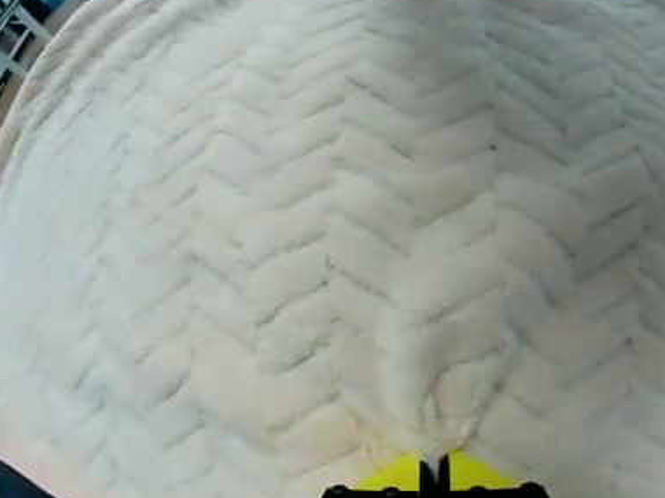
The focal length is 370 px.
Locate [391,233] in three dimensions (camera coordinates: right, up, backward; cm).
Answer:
(1.8, 0.5, -11.1)

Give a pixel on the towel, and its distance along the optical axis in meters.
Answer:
(382,191), 0.115 meters

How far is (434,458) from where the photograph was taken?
0.292ft

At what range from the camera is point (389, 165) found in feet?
0.380

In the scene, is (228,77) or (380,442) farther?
(228,77)

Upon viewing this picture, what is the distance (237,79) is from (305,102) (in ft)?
0.118

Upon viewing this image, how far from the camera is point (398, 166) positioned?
11.5 centimetres

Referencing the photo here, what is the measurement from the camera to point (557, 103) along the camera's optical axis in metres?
0.110

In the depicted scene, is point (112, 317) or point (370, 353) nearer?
point (370, 353)

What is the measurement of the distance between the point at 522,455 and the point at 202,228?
129 millimetres

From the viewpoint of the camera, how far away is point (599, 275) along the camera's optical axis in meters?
0.094

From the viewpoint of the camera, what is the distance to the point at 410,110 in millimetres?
119

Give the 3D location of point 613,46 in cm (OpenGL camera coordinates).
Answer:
(11.2, 9.8, -11.1)

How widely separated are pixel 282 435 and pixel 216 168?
0.309 ft

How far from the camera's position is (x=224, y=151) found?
0.132 metres

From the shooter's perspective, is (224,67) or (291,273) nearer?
(291,273)

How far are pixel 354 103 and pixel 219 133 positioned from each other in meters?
0.052

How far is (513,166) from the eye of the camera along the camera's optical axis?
107 millimetres
